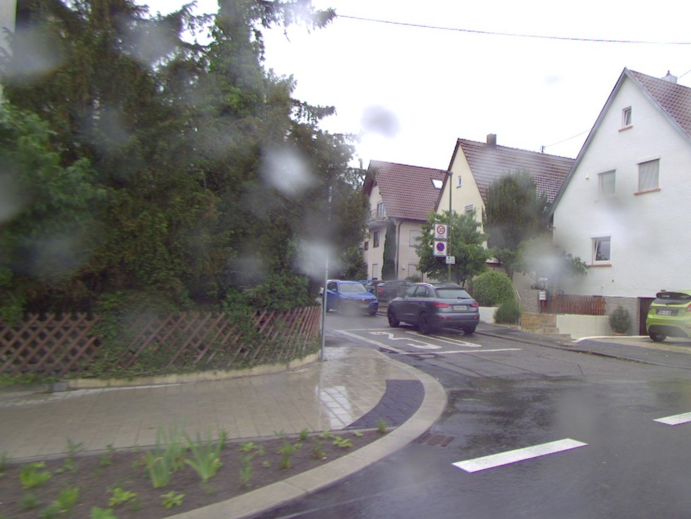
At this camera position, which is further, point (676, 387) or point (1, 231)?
point (676, 387)

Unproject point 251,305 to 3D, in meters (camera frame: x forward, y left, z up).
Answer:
(7.87, 1.38, -0.67)

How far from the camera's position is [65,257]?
6.58 meters

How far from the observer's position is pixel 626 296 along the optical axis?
1944 centimetres

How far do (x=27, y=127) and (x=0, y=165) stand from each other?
0.52 meters

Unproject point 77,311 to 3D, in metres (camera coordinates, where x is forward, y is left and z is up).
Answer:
(6.83, 3.34, -0.63)

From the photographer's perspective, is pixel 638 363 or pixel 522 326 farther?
pixel 522 326

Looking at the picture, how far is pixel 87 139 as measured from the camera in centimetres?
688

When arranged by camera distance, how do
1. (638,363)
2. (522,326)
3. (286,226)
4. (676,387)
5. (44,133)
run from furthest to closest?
(522,326), (676,387), (638,363), (286,226), (44,133)

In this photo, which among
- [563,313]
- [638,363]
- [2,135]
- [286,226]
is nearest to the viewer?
[2,135]

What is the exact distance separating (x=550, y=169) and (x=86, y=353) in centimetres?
3276

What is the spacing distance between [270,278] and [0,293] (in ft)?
10.6

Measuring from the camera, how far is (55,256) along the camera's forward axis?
6.61m

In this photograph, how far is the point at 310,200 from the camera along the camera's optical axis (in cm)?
813

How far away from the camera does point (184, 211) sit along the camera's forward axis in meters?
7.07

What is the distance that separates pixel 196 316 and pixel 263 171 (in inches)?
91.9

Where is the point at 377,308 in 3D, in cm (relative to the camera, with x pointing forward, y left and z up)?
(2478, -161, -232)

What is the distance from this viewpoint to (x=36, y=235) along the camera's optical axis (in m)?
6.26

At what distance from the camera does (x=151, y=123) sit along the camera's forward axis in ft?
22.9

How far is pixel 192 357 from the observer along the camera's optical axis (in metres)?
7.27

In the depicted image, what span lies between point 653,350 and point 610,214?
11064 mm

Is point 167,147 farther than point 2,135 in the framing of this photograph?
Yes

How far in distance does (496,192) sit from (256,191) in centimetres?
1861
